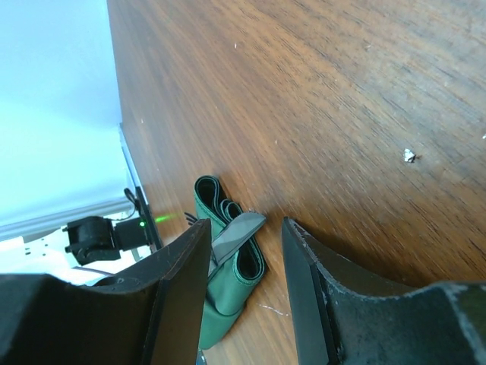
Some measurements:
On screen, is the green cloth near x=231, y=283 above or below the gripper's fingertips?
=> Below.
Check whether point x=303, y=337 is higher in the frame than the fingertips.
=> No.
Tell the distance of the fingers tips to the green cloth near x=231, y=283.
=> Approx. 7.3 cm.
